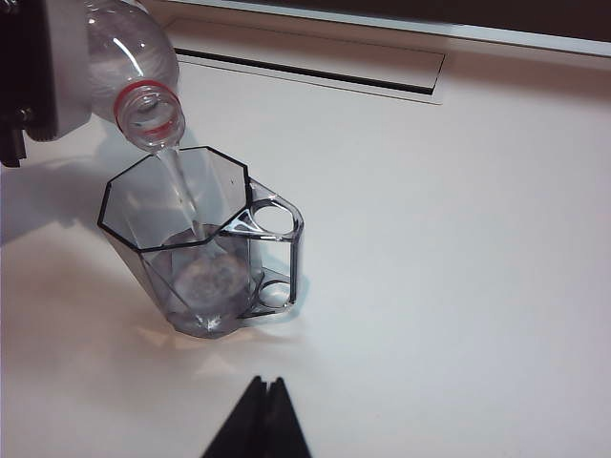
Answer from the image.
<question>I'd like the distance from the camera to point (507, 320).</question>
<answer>approximately 28.8 cm</answer>
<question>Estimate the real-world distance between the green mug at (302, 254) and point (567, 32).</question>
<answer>no green mug in this image</answer>
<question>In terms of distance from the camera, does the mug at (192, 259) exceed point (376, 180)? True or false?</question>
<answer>false</answer>
